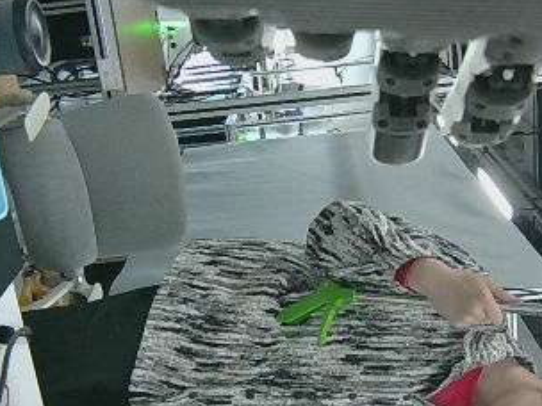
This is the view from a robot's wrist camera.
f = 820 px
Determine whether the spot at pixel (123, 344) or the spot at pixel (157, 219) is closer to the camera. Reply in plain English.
Of the spot at pixel (123, 344) and the spot at pixel (157, 219), the camera is closer to the spot at pixel (123, 344).

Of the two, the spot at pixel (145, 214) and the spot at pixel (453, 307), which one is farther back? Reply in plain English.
Of the spot at pixel (145, 214) and the spot at pixel (453, 307), the more distant from the viewpoint is the spot at pixel (145, 214).

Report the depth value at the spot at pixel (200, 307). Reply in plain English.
In camera coordinates, the spot at pixel (200, 307) has a depth of 1.50 m.

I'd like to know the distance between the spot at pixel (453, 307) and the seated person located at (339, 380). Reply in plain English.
Going straight from the spot at pixel (453, 307) to the seated person located at (339, 380) covers 0.27 m.

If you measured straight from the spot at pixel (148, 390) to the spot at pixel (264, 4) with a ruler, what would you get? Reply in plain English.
In the real scene, the spot at pixel (148, 390) and the spot at pixel (264, 4) are separated by 1.42 m, point to point.

